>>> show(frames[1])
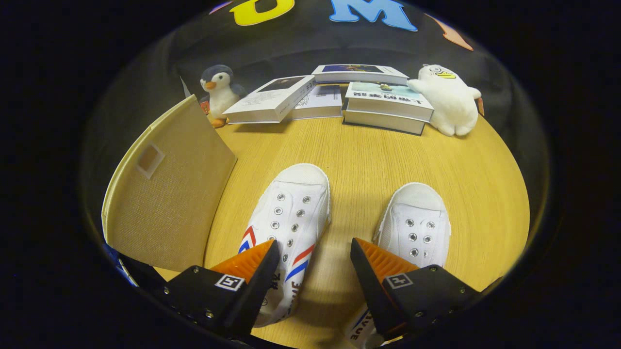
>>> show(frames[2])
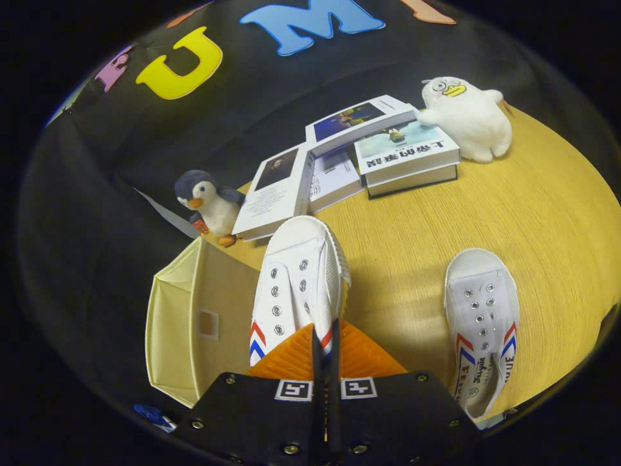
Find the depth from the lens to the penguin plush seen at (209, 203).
~46.5 centimeters

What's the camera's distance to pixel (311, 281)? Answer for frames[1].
~14.3 centimeters

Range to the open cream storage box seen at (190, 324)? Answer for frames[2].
~18.2 centimeters

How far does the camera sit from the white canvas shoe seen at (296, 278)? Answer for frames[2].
~15.0 centimeters

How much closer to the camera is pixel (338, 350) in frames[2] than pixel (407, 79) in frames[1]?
19.0 centimeters

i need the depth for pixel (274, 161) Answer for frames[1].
~26.5 centimeters

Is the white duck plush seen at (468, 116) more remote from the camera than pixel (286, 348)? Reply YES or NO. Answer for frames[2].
YES

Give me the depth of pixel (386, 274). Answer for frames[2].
~27.2 centimeters

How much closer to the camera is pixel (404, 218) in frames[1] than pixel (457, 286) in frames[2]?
4.9 centimeters

